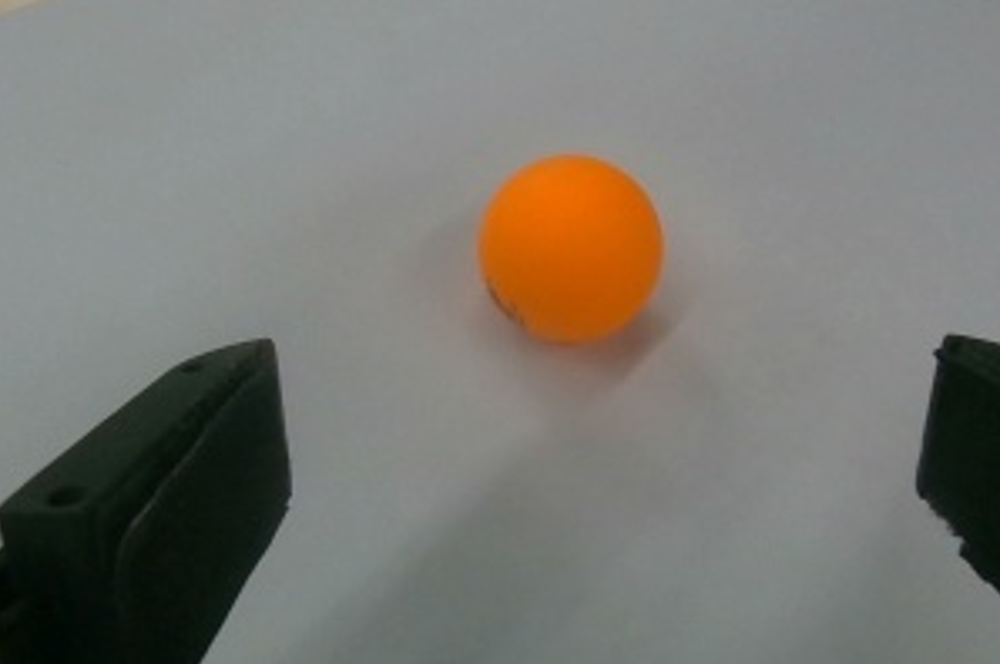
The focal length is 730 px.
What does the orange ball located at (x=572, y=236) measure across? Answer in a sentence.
A gripper closing on the orange ball located at (x=572, y=236) needs an opening of about 1.5 inches.
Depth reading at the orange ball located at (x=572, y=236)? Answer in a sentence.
The distance from the camera to the orange ball located at (x=572, y=236) comes out to 5.6 inches.
